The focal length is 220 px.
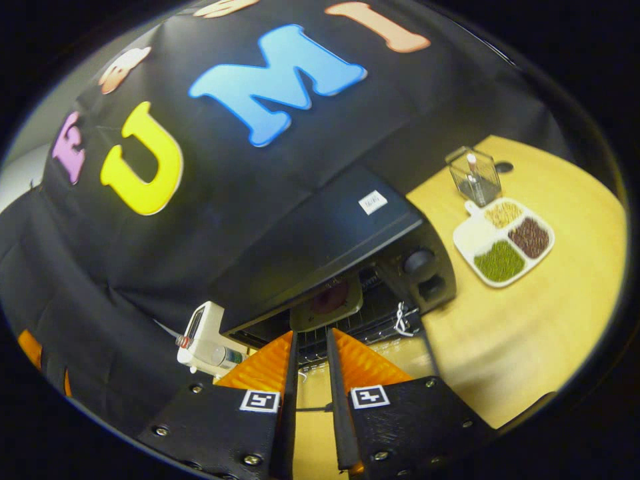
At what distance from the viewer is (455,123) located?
393 mm

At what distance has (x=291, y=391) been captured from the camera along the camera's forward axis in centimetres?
6.9

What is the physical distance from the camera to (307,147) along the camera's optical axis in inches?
17.03

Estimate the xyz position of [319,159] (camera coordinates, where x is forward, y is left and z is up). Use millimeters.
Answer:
(450, -2, 205)

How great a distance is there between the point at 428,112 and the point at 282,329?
618 mm

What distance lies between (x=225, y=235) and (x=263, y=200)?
149mm

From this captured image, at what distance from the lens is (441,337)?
245mm

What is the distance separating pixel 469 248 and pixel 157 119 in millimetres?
729

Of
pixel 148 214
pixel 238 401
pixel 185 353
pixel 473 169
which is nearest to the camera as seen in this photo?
pixel 238 401

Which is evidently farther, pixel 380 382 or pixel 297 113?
pixel 297 113

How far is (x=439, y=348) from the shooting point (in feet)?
0.767

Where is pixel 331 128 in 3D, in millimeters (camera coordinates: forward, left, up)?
(412, -29, 279)

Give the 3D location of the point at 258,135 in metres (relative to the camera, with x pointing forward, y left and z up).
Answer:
(0.399, 0.129, 0.261)

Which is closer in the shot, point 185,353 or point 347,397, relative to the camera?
point 347,397

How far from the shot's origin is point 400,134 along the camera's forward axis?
0.421 metres

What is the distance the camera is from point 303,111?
384 mm

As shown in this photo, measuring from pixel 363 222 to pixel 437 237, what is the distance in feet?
0.291

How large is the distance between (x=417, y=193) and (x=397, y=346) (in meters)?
0.429

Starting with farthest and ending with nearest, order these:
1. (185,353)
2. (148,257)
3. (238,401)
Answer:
(148,257)
(185,353)
(238,401)

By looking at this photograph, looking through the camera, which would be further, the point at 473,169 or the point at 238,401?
the point at 473,169

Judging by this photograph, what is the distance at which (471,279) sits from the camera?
0.274m

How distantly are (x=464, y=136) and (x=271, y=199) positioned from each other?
557 millimetres

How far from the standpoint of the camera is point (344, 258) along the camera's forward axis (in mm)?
223
